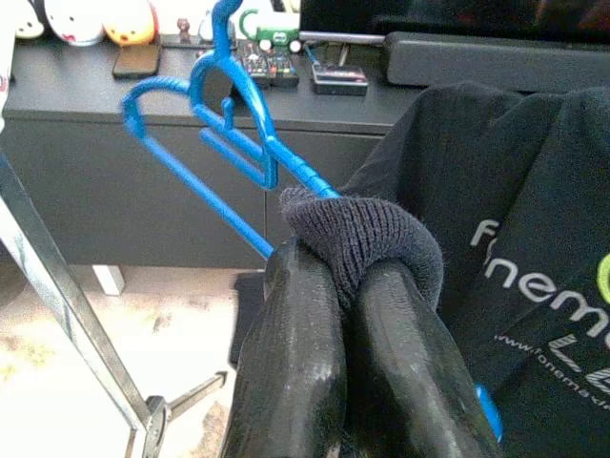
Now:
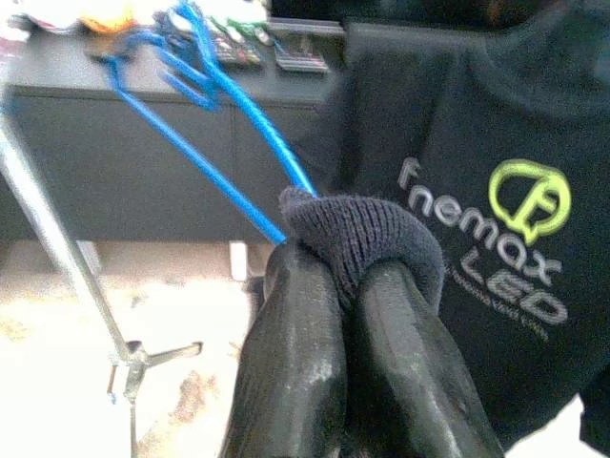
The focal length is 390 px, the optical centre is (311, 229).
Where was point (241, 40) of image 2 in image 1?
[271, 50]
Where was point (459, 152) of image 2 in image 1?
[560, 220]
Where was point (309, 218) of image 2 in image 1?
on the gripper
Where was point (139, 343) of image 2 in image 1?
[159, 399]
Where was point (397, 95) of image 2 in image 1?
[475, 142]
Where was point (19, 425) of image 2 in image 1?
out of view
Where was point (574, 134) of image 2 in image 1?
out of view
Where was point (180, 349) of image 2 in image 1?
[204, 384]
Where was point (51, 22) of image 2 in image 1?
[74, 34]
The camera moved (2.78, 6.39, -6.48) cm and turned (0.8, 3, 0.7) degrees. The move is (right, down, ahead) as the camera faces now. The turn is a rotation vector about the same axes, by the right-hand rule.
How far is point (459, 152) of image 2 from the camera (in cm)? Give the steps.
Same point in image 1: (560, 220)
Lens distortion: small
Without the rotation = (560, 220) rotated by (-0.8, -3, -0.7) degrees = (532, 223)
Shift in x = 532 - 459 = 73 px
Pixels from centre = 532 - 311 = 221 px
Depth = (focal length × move right - pixels from centre × move ahead) / shift = (390 × 2.78 - 221 × (-6.48)) / 73 = (1084.2 - (-1432.08)) / 73 = 2516.28 / 73 = 34.5 cm
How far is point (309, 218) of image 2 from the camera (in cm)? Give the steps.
Same point in image 1: it moves with the camera, so can't triangulate
Estimated depth ≈ 7.8 cm
